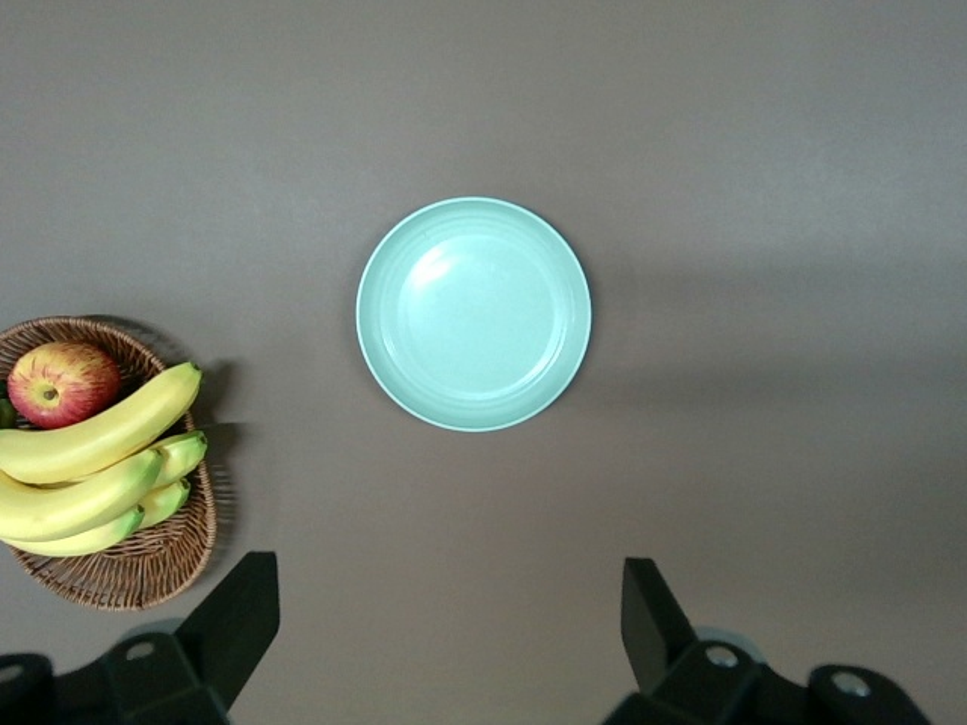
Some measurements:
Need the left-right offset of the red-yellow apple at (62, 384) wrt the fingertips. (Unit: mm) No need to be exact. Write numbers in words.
left three hundred thirty millimetres
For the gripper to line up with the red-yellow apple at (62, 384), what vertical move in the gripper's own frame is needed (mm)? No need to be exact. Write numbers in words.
up twenty-three millimetres
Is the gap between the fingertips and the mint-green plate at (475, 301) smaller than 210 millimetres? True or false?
false
